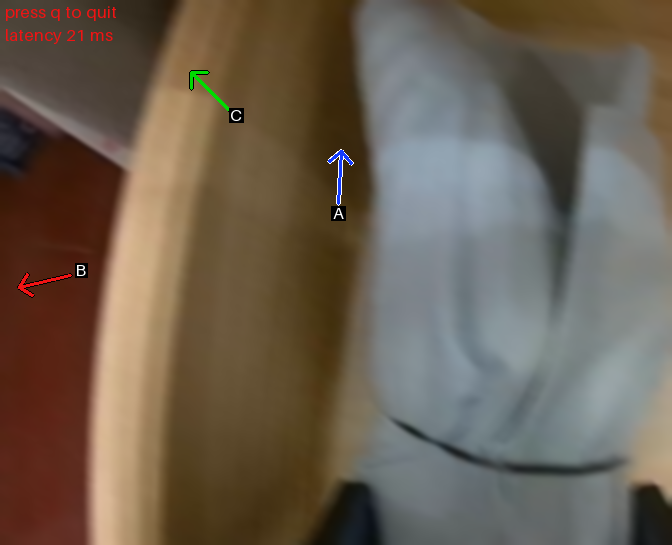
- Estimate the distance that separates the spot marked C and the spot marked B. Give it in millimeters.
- 631 mm
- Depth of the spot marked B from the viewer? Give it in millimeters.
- Looks like 612 mm.
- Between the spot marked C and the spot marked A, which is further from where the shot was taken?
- I think the spot marked A.
